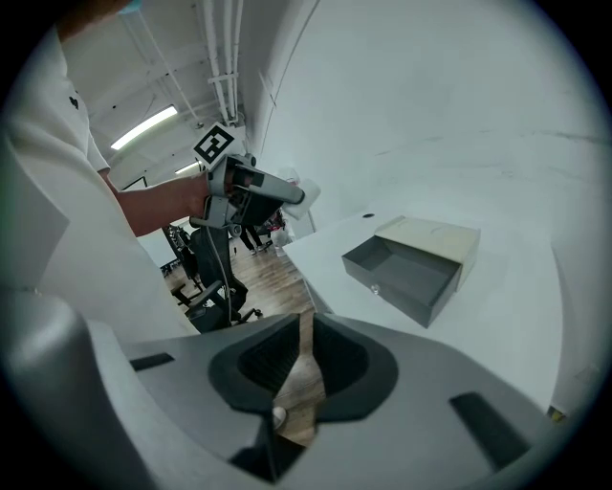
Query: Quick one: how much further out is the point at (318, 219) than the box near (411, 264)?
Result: around 53.5 in
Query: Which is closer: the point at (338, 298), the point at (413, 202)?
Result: the point at (338, 298)
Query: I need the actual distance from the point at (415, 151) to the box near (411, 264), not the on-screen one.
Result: around 19.5 in
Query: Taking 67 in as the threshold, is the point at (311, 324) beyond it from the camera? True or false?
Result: false
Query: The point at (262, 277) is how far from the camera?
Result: around 80.8 in
